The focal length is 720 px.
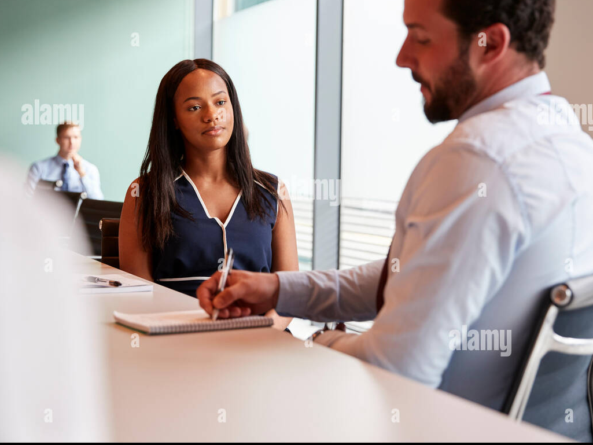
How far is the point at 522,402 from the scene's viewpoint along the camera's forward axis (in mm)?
1013

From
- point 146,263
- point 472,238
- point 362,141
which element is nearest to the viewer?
point 472,238

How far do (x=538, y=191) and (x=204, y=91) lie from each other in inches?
60.3

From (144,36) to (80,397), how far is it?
7.44 meters

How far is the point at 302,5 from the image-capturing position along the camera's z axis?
5575 millimetres

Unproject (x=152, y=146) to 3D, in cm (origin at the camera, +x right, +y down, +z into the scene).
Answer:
(-48, -25, 239)

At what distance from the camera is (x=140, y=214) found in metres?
2.30

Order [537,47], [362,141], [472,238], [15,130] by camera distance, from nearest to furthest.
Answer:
[472,238] → [537,47] → [362,141] → [15,130]

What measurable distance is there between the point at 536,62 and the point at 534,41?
42 mm

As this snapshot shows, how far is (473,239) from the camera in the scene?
1.02 meters

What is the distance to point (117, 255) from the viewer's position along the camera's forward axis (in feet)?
8.60

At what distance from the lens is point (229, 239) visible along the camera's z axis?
227cm

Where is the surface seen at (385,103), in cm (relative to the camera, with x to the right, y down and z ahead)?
(57, -76, 459)

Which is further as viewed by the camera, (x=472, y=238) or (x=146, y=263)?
(x=146, y=263)

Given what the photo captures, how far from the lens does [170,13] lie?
753cm

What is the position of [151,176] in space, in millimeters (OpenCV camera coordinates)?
(-466, -147, 2322)

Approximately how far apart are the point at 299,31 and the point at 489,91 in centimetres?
458

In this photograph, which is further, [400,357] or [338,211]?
[338,211]

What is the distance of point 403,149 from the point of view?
14.6 ft

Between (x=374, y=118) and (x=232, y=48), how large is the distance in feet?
8.96

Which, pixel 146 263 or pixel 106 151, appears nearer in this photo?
pixel 146 263

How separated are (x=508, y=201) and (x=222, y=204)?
142cm

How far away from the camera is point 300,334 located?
4.85 meters
